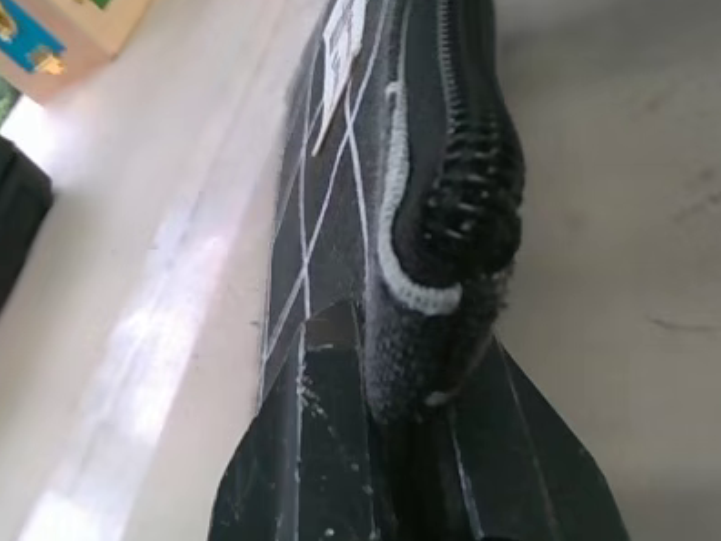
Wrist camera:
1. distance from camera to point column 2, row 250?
Roughly 13.1 inches from the viewpoint.
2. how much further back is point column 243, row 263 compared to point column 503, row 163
Something like 6.1 inches.
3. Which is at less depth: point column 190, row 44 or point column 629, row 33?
Should be point column 629, row 33.
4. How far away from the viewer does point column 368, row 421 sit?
2.6 inches.
